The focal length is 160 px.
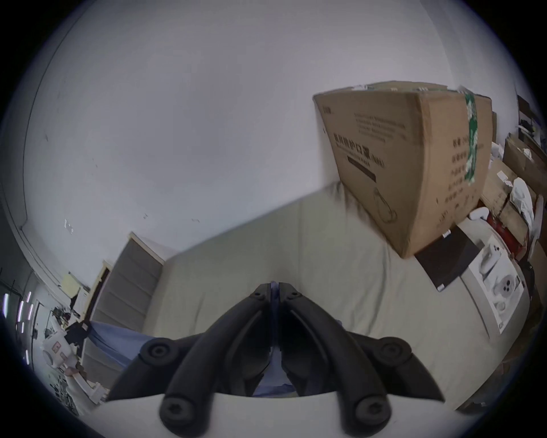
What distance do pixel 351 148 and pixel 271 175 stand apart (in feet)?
1.458

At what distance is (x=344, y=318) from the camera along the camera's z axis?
395 mm

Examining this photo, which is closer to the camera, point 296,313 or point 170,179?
point 296,313

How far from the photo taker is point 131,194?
2.598 ft

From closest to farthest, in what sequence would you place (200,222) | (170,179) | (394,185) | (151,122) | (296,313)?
(296,313) → (394,185) → (151,122) → (170,179) → (200,222)

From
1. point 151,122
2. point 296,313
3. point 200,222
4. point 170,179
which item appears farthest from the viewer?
point 200,222

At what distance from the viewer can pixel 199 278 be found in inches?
31.76

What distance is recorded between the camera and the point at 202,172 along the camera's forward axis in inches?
31.39

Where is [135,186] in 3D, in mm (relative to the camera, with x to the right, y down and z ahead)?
(-871, -209, 768)

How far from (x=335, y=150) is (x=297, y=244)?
50.4 centimetres

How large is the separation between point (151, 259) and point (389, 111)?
157.7 cm

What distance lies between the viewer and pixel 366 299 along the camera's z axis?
0.405 m

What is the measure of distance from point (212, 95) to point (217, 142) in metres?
0.238

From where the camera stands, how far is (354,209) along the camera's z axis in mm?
686

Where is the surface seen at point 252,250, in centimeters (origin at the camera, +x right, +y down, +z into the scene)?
(-10.2, 15.4, 79.0)

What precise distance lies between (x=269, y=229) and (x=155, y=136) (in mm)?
801

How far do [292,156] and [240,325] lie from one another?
0.837m

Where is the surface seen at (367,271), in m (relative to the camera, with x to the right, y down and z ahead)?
(0.314, 0.176, 0.466)

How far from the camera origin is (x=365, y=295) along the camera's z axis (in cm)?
41.5

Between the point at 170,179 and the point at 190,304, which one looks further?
the point at 170,179

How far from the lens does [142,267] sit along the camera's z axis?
0.933 m

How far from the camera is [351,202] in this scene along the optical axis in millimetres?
726
